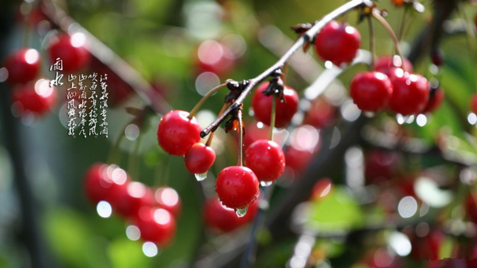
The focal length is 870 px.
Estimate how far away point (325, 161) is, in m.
0.380
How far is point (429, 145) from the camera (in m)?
0.388
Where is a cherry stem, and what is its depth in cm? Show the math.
Pixel: (391, 34)
Edges: (375, 8), (407, 70)
Span in pixels = √((407 − 375)² + (70 − 8)²) = 70 px
Real span ≈ 2.3 cm
Depth = focal length × real span / span in pixels = 870 × 2.3 / 70 = 28.6 cm
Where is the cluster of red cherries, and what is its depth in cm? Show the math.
Pixel: (379, 80)
Edges: (317, 35), (431, 110)
Span in pixels = √((431 − 317)² + (110 − 35)²) = 136 px
Real span ≈ 4.6 cm
Depth = focal length × real span / span in pixels = 870 × 4.6 / 136 = 29.4 cm
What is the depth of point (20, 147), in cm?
43.4
